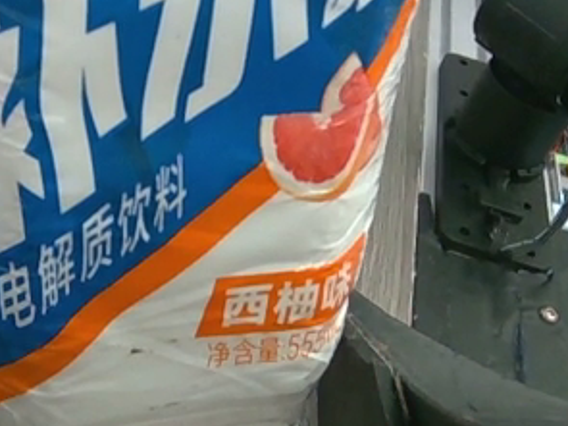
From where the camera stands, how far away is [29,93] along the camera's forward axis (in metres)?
0.064

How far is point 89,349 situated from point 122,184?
0.023 meters

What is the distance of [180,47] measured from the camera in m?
0.065

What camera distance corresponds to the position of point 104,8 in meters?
0.061

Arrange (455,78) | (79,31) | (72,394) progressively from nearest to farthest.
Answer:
1. (79,31)
2. (72,394)
3. (455,78)

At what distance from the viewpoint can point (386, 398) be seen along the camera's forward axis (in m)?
0.087

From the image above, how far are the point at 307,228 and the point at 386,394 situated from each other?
2.1 centimetres

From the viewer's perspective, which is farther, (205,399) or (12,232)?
(205,399)

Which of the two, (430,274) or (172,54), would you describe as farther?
(430,274)

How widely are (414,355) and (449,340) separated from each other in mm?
340

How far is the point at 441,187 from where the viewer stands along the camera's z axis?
497mm

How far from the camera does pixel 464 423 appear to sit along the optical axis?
0.236 feet

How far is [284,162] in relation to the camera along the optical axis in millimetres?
76

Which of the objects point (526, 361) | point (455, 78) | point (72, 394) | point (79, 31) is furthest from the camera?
point (455, 78)

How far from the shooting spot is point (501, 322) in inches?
17.52

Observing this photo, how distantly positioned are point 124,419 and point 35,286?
25mm

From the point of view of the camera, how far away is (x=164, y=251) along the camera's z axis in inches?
3.07

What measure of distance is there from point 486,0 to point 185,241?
415 mm

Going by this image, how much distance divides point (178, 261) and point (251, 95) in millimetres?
20

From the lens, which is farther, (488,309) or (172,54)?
(488,309)

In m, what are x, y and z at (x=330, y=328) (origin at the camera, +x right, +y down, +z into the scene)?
(0.005, 0.014, 0.096)

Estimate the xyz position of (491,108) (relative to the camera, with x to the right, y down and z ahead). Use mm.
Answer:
(127, -65, 494)

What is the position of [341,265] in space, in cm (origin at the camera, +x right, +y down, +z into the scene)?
(0.6, 0.6, 8.9)
